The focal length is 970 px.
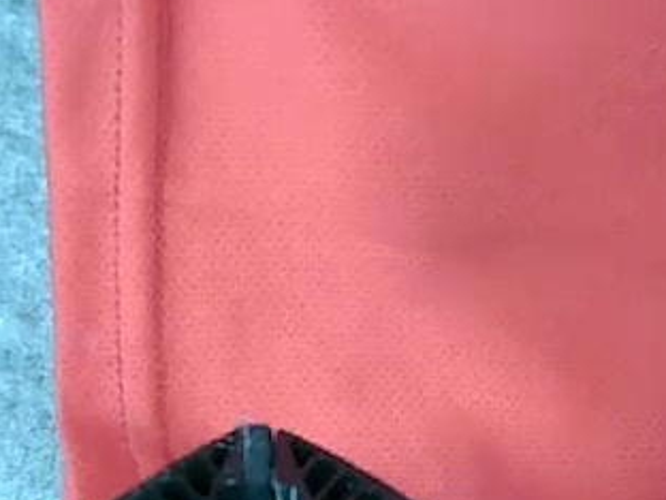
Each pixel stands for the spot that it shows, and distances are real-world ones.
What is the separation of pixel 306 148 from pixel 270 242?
17 mm

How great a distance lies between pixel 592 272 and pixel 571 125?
0.026m

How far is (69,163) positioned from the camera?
161 millimetres

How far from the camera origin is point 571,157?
16.4 centimetres

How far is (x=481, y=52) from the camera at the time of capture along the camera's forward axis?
15.9 cm

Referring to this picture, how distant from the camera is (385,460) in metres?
0.176

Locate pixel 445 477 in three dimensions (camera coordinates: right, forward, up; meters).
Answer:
(0.021, 0.177, -0.042)

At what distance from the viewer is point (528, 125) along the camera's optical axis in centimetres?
16.2

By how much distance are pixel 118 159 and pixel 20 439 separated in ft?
0.187

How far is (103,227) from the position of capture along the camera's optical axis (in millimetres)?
164

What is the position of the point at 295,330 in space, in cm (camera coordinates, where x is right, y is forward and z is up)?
(-0.7, 17.0, -1.4)

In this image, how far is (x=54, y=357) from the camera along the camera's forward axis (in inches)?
6.74

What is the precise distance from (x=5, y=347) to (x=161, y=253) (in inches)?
1.36

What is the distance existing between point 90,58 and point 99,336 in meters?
0.047

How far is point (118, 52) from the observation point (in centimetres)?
15.6

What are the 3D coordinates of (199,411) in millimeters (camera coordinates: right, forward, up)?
(-24, 174, -29)

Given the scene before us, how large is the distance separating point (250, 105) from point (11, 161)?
0.138 ft

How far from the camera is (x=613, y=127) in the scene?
16.3 cm
